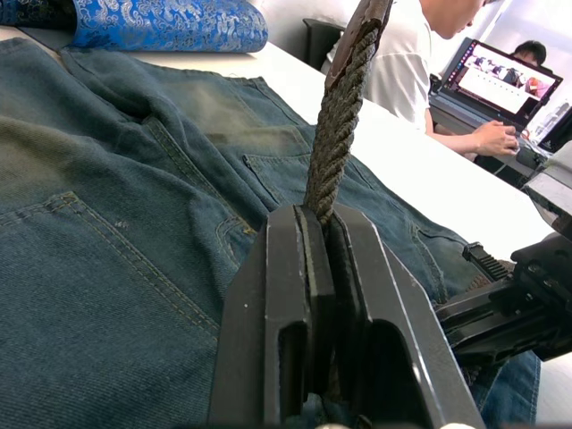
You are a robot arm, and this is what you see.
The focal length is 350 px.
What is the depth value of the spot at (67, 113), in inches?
Roughly 10.5 in
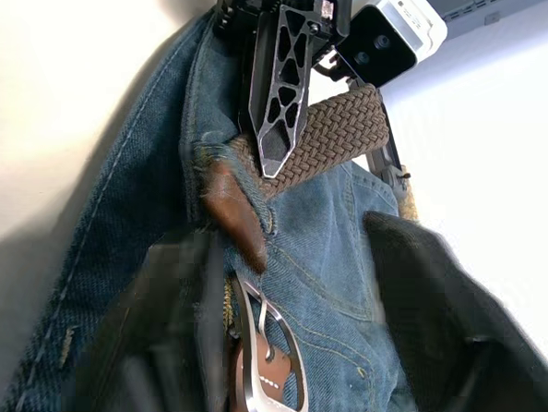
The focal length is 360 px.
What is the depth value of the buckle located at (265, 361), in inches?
Roughly 4.4 in
